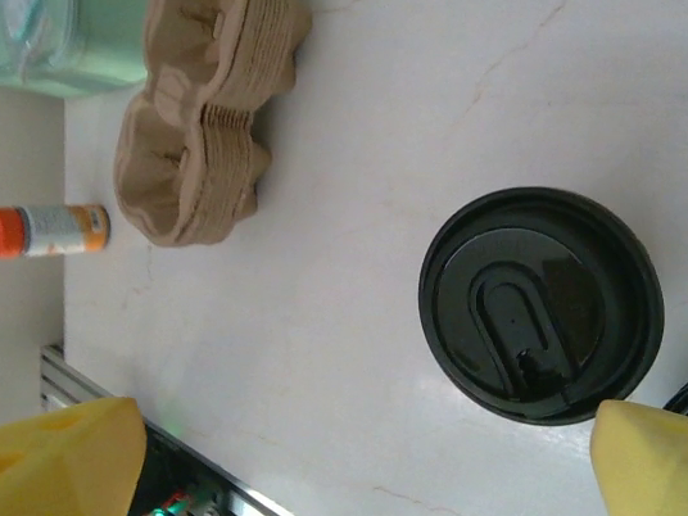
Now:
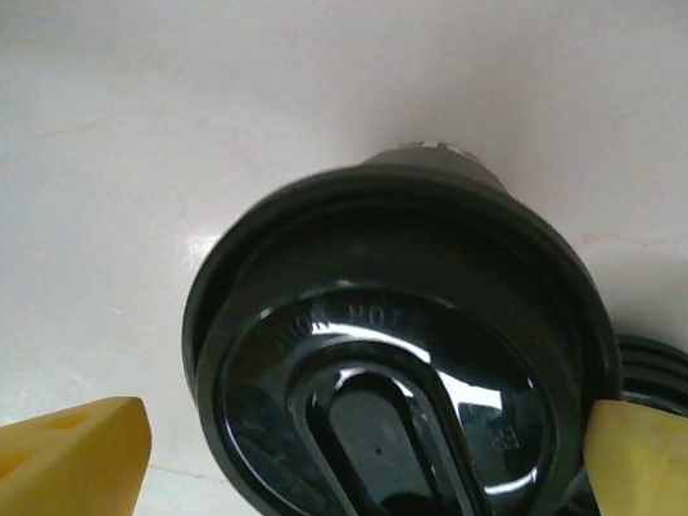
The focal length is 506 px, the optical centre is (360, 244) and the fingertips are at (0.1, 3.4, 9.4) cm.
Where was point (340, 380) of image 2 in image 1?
[492, 284]
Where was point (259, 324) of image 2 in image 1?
[453, 258]
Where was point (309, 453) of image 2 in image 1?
[478, 329]
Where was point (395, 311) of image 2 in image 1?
[514, 242]
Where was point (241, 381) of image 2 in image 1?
[443, 293]
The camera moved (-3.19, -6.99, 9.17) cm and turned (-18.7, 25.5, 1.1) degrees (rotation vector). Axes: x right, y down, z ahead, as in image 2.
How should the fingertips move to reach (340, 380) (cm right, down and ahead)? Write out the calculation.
In image 1: (492, 284)
Lens distortion: small
With the camera's turn undone = (492, 284) rotated by (18.7, -25.5, -1.1) degrees = (260, 114)
Shift in y = 114 - 380 = -266 px
Pixels from centre = 114 - 244 = -130 px
Depth = (focal length × move down - pixels from centre × move ahead) / shift = (506 × (-6.99) - (-130) × 9.17) / (-266) = (-3536.94 - (-1192.1)) / (-266) = -2344.84 / (-266) = 8.8 cm
Right of the camera = (x - centre x) × depth / focal length = (340 - 360) × 8.8 / 506 = -0.3 cm
Down from the camera = (y - centre y) × depth / focal length = (380 - 244) × 8.8 / 506 = 2.4 cm
Offset = (right, down, depth) - fingertips = (-0.3, 2.4, 8.8) - (0.1, 3.4, 9.4) = (-0.4, -1.0, -0.6) cm
Between the fingers? maybe
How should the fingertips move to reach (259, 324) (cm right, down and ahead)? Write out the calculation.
In image 1: (453, 258)
Lens distortion: small
With the camera's turn undone = (453, 258) rotated by (18.7, -25.5, -1.1) degrees = (219, 84)
Shift in y = 84 - 324 = -240 px
Pixels from centre = 84 - 244 = -160 px
Depth = (focal length × move down - pixels from centre × move ahead) / shift = (506 × (-6.99) - (-160) × 9.17) / (-240) = (-3536.94 - (-1467.2)) / (-240) = -2069.74 / (-240) = 8.6 cm
Right of the camera = (x - centre x) × depth / focal length = (259 - 360) × 8.6 / 506 = -1.7 cm
Down from the camera = (y - centre y) × depth / focal length = (324 - 244) × 8.6 / 506 = 1.4 cm
Offset = (right, down, depth) - fingertips = (-1.7, 1.4, 8.6) - (0.1, 3.4, 9.4) = (-1.8, -2.0, -0.8) cm
Between the fingers? no
